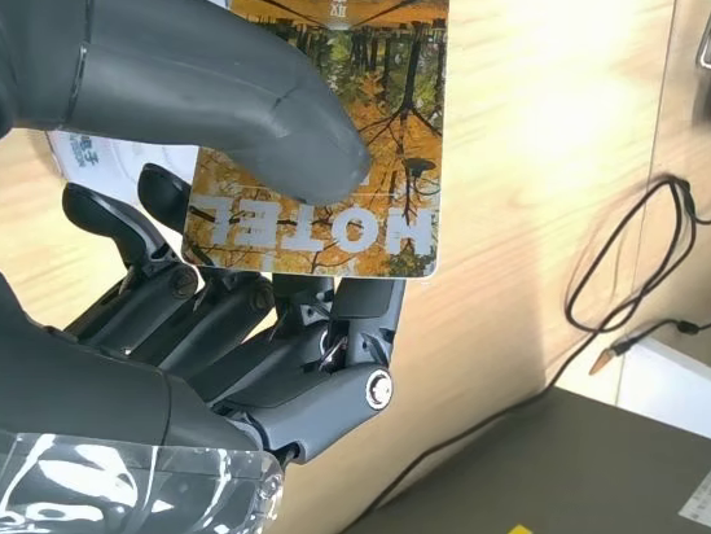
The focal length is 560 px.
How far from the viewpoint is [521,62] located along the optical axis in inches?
14.63

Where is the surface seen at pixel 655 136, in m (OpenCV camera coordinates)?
(0.262, -0.114, 0.488)

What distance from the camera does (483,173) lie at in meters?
0.390

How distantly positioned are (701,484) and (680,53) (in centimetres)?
33.6

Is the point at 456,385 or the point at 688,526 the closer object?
the point at 688,526

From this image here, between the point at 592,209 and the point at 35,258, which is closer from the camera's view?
the point at 35,258

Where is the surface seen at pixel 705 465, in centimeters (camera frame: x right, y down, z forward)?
(24.3, 13.8, 38.7)

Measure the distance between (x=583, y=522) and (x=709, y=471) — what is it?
94mm

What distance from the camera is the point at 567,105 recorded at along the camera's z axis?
41.2 cm

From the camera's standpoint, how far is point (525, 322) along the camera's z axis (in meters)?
0.482

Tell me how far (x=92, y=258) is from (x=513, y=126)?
0.283 meters

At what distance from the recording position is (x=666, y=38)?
0.444m

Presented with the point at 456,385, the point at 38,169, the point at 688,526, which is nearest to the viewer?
the point at 38,169

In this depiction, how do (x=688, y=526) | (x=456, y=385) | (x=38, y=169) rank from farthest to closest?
(x=456, y=385), (x=688, y=526), (x=38, y=169)

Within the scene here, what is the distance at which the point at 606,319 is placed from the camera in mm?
560

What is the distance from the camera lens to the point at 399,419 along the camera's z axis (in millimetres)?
427

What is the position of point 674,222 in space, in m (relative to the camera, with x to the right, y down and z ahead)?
(0.320, -0.045, 0.562)

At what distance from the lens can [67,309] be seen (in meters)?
0.264

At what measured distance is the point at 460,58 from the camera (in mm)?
343

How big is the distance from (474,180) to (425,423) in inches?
7.74

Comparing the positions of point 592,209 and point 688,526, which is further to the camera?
point 592,209

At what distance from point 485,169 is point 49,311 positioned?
282 mm

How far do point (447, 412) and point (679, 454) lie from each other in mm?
170
